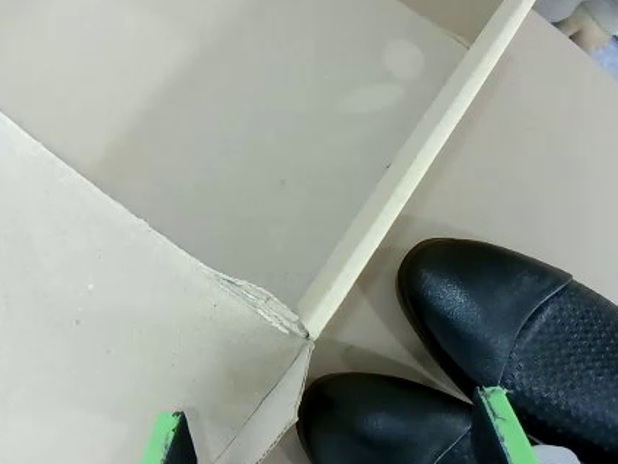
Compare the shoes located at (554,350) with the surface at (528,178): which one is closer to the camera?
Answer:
The shoes located at (554,350) is closer.
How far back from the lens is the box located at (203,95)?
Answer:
Estimated at 11.1 in.
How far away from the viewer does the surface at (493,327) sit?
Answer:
The camera is 9.2 in from the surface at (493,327).
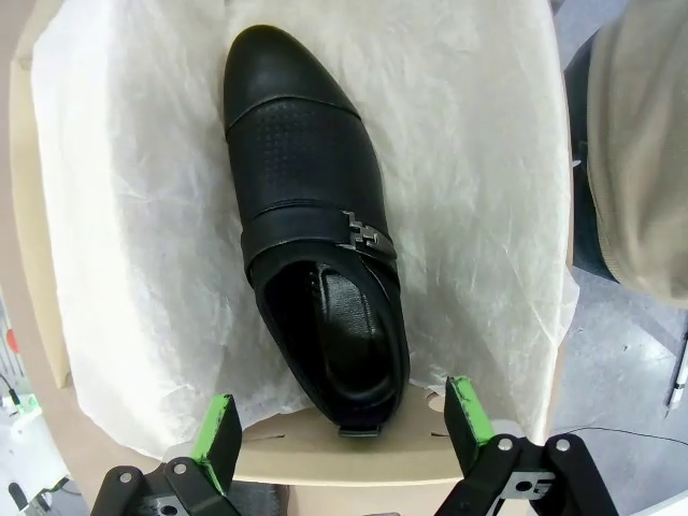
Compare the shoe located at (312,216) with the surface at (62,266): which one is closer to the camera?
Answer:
The shoe located at (312,216) is closer.
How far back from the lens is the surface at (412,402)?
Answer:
Estimated at 10.5 in.
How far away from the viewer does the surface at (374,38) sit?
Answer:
The camera is 9.9 in from the surface at (374,38).
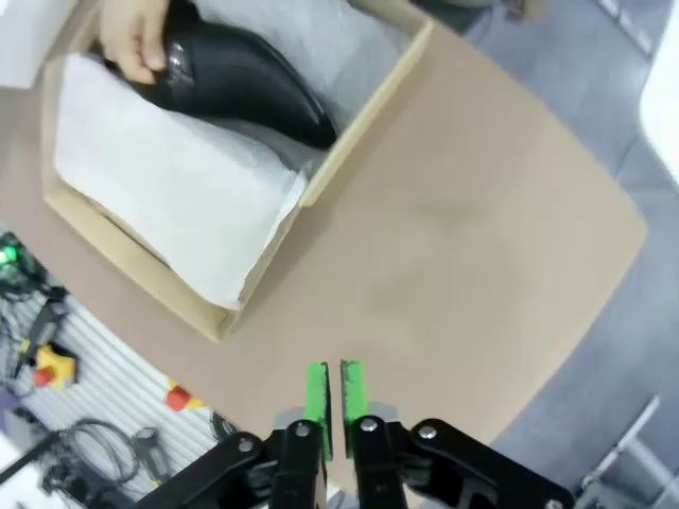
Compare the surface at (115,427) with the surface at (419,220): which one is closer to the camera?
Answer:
The surface at (419,220) is closer.
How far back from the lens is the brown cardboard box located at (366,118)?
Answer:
Estimated at 13.3 in.
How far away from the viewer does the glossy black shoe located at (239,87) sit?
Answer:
The camera is 13.2 in from the glossy black shoe located at (239,87).
